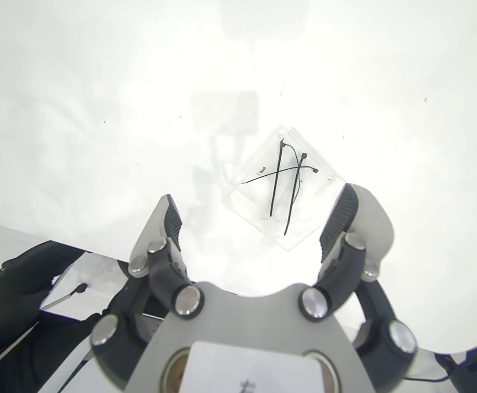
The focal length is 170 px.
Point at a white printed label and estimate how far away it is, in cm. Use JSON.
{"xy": [216, 367], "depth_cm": 4.0}
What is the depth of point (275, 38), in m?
0.14
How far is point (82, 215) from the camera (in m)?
0.21
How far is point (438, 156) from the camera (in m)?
0.17
